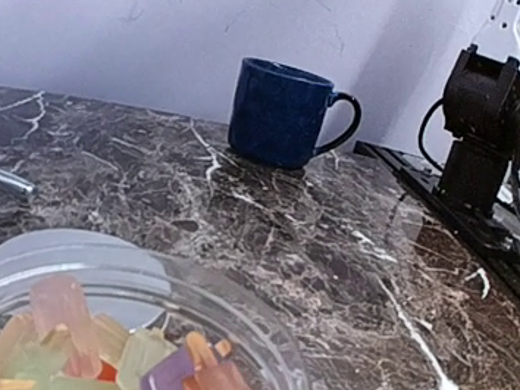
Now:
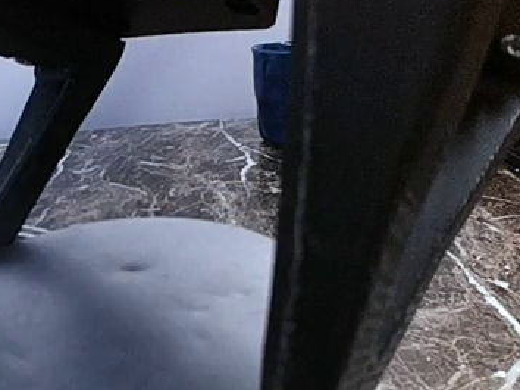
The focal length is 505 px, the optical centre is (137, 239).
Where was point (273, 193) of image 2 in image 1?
[235, 198]
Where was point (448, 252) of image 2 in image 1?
[384, 286]
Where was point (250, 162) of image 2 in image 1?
[216, 164]
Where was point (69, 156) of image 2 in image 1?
[44, 116]
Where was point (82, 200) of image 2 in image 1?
[56, 161]
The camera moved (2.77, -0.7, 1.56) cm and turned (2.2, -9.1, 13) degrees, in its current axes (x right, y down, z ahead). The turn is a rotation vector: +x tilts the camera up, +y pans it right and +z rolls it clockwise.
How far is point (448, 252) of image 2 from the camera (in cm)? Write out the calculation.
Match in image 1: (384, 286)
Lens distortion: too large to triangulate
Depth by eye ≈ 23.4 cm
